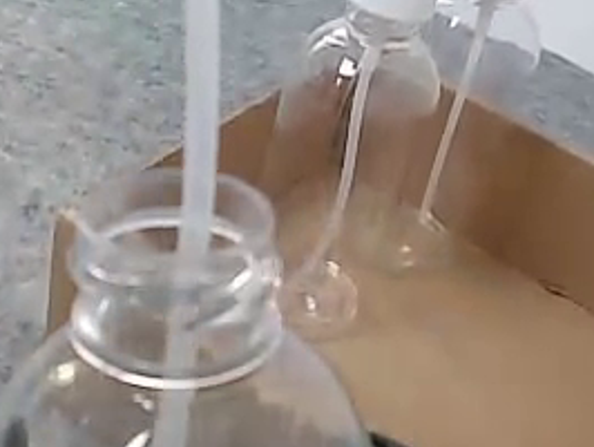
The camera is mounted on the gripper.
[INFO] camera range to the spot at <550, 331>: 388 millimetres.
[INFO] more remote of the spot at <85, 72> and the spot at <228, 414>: The spot at <85, 72>.
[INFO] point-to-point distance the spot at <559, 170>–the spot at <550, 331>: 60 millimetres.
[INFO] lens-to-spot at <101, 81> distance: 432 millimetres.
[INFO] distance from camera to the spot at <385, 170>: 372 millimetres.
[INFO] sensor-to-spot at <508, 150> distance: 381 millimetres.
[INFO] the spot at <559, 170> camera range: 377 millimetres.
